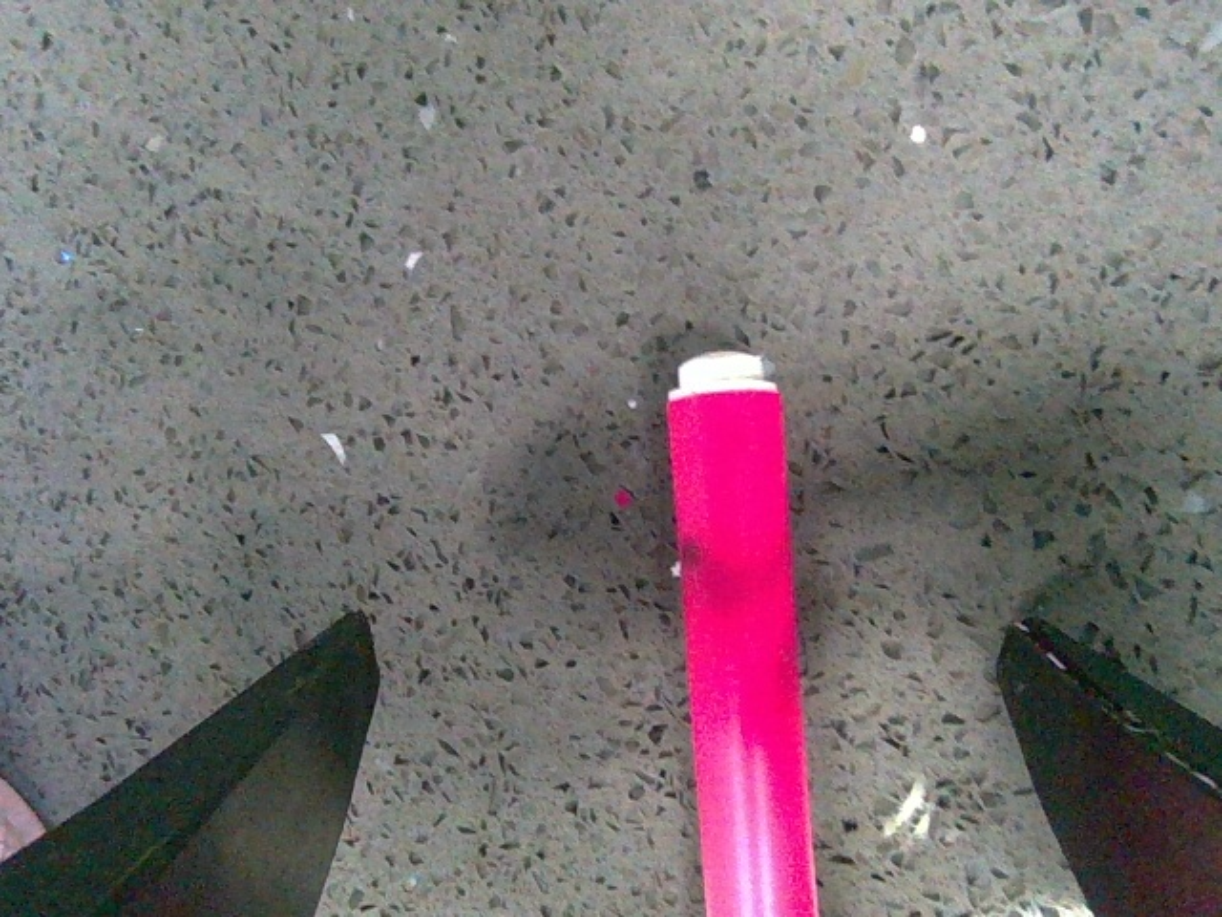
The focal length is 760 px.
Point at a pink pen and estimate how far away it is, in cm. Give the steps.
Location: (728, 425)
Endpoints: (687, 640), (796, 632)
Apparent span = √((796 − 687)² + (640 − 632)²) = 109 px
True span ≈ 1.4 cm
Distance = focal length × true span / apparent span = 760 × 1.4 / 109 = 9.8 cm
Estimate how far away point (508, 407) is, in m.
0.121
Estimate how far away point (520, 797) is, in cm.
12.0
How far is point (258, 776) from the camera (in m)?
0.072
